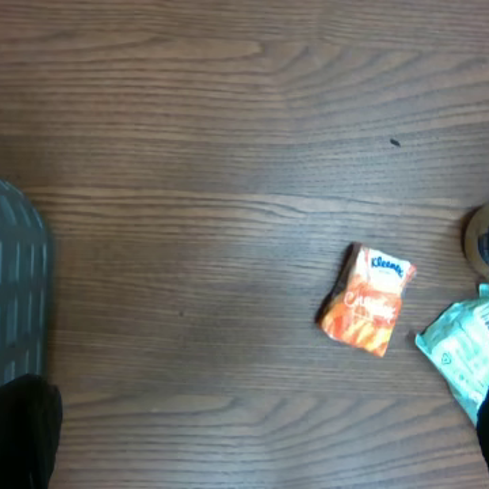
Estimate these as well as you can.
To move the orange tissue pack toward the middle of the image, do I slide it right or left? left
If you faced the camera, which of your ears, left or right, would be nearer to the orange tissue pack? left
